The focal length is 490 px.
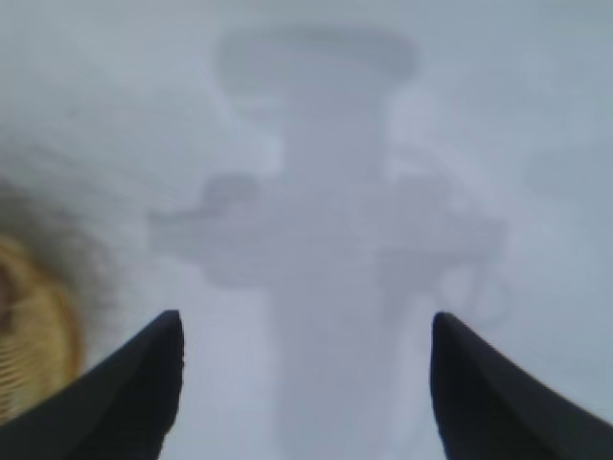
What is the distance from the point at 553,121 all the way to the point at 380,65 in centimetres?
7.8

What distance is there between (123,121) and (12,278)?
3.25 inches

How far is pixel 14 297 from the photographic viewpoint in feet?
0.718

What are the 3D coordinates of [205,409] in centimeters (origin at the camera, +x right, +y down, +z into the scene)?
(-5.1, 9.3, 24.2)

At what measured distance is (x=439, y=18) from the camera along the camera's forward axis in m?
0.207

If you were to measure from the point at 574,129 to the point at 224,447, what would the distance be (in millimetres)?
220

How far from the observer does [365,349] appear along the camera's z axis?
0.768ft

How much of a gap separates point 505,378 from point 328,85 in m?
0.152

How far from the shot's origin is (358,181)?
0.717 ft

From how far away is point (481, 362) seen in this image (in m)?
0.095

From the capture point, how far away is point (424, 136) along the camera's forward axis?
0.215m

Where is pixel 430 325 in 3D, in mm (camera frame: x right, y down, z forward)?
(57, 50, 231)

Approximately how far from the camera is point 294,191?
0.220m

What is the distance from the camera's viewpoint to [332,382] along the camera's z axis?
238mm

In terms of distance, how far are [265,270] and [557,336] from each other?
139mm

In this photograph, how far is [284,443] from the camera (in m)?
0.246

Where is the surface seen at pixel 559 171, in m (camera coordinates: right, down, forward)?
(0.109, -0.021, 0.217)
